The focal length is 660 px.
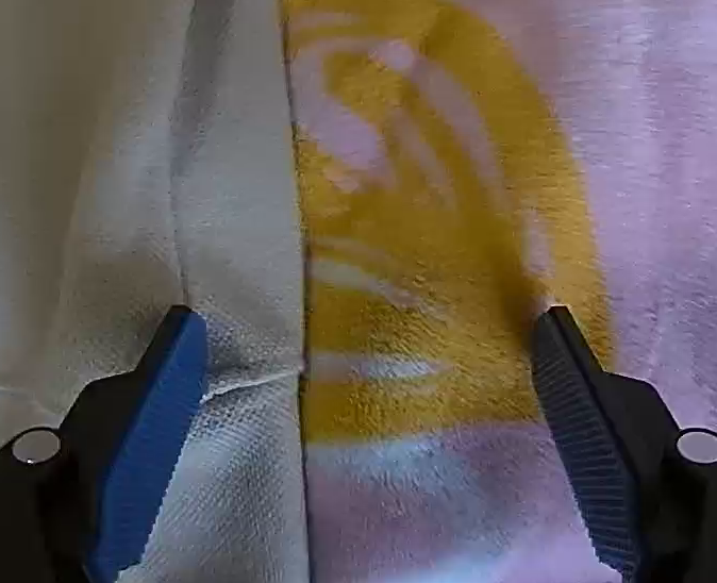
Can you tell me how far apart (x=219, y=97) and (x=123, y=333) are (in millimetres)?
55

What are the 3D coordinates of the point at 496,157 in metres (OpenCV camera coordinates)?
(0.029, -0.027, 0.133)

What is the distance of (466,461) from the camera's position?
13.7 cm

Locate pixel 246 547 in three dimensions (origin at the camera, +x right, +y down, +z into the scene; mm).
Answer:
(-24, 58, 138)

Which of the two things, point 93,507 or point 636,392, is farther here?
point 636,392

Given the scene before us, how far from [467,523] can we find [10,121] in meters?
0.15

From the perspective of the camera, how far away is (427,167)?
13.7 cm

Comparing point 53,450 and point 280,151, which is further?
point 280,151

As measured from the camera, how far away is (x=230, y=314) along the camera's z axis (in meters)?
0.14

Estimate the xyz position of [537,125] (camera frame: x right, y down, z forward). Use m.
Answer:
(0.038, -0.034, 0.131)

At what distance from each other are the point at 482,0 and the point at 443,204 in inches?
1.87

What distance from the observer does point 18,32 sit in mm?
149

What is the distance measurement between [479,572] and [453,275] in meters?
0.07

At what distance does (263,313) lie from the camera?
13.8 centimetres

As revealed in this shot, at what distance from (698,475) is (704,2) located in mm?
111

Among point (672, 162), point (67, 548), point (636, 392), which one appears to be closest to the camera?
point (67, 548)

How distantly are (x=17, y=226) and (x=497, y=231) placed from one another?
0.381 feet

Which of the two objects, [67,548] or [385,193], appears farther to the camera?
[385,193]

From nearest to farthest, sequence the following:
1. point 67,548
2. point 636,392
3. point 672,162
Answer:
point 67,548 → point 636,392 → point 672,162

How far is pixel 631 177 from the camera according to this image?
13.0 centimetres

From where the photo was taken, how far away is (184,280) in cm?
13.3

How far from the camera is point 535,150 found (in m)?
0.13

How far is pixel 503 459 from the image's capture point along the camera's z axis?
13.5cm
